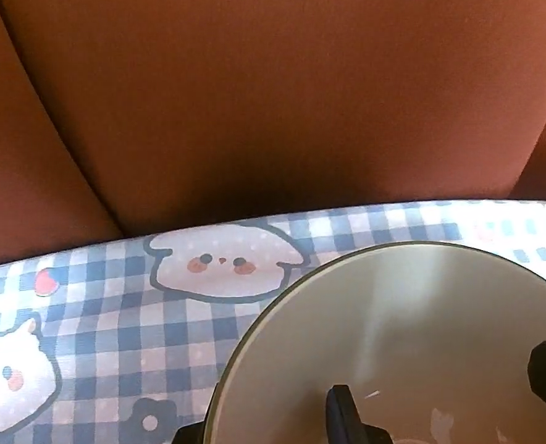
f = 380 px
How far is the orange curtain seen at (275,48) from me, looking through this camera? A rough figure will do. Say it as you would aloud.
one hundred ninety millimetres
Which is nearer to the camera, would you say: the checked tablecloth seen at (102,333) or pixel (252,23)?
pixel (252,23)
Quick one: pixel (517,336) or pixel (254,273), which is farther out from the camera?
pixel (254,273)
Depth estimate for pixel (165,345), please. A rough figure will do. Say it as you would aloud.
two hundred nine millimetres
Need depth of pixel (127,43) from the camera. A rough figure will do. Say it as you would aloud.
one hundred sixty-nine millimetres
